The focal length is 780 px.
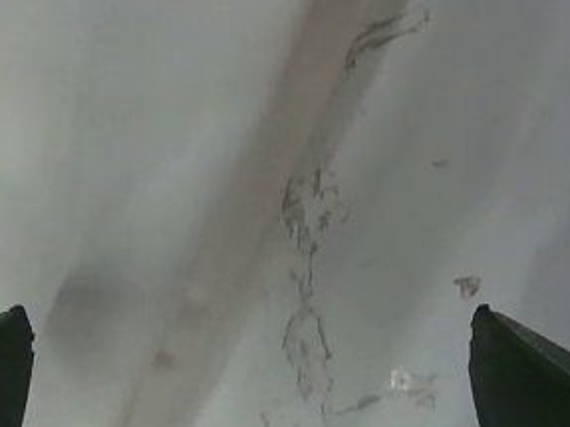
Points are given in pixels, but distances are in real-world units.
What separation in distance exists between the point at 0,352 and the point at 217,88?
62 mm

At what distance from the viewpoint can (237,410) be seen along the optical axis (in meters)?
0.191

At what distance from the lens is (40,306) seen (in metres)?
0.165

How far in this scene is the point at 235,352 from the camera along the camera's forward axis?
0.187 metres

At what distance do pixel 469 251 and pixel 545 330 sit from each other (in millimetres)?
24

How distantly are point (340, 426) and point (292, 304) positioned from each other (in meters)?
0.032

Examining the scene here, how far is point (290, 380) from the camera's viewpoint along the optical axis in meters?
0.185

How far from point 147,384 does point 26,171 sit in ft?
0.215

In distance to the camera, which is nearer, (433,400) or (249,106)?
(249,106)

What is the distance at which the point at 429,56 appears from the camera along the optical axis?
159 millimetres

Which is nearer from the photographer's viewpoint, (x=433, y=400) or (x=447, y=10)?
(x=447, y=10)

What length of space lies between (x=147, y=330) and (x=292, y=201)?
4.2 cm

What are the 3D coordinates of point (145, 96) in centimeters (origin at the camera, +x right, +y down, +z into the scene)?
(-2.7, -2.3, 15.1)

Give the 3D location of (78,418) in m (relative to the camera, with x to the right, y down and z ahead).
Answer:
(-0.046, 0.046, 0.171)

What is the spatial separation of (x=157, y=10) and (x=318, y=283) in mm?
70

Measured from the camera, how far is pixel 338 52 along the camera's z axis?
0.161 m

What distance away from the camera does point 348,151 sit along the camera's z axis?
16.8 centimetres

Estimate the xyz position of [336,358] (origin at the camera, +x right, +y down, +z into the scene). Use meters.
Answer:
(0.012, 0.034, 0.181)

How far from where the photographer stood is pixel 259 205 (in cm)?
17.4

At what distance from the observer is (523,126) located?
0.158 m
